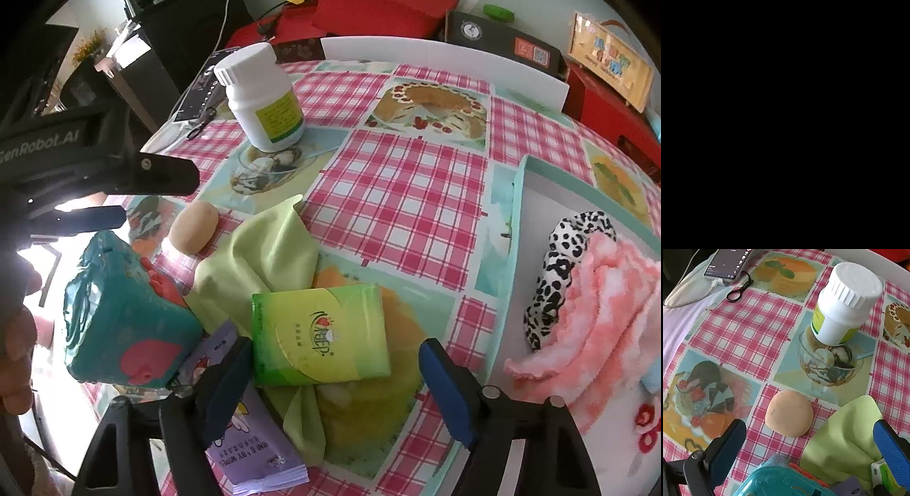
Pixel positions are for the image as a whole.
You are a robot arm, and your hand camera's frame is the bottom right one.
I'd like to know the width of the round peach sponge at <789, 412>. Measure in inches. -> 1.9
What depth would a depth sensor at the camera report for the round peach sponge at <789, 412> (inches)? -> 6.3
